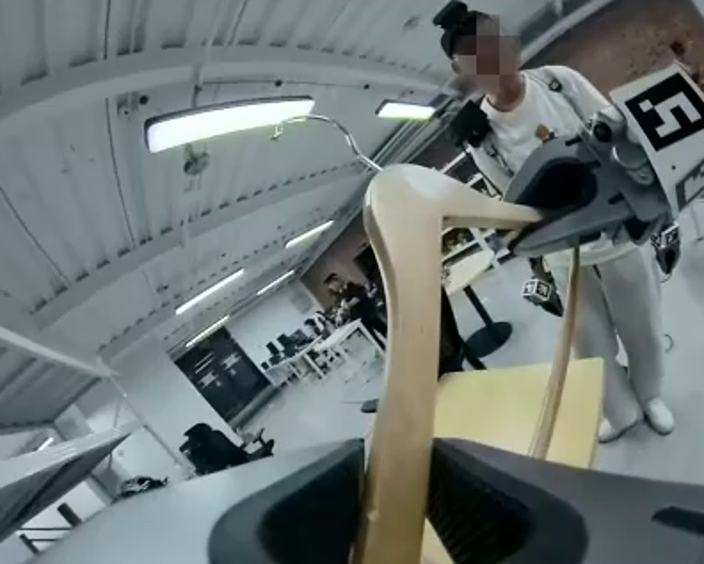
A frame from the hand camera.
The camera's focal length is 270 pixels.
How much greater is the camera distance to pixel (262,358) than to pixel (623,321)?
(1) 477cm
(2) 280cm
1
which of pixel (416,301) and pixel (418,80) does the camera see from farther away
(1) pixel (418,80)
(2) pixel (416,301)
1
What is the range offset of pixel (333,162) behind pixel (308,73)?
(1) 228cm
(2) 1035cm
(3) 107cm
(4) 486cm
1
From this vantage point, how far off is pixel (630,424)?
(1) 112cm
(2) 44cm
(3) 70cm
(4) 179cm
3
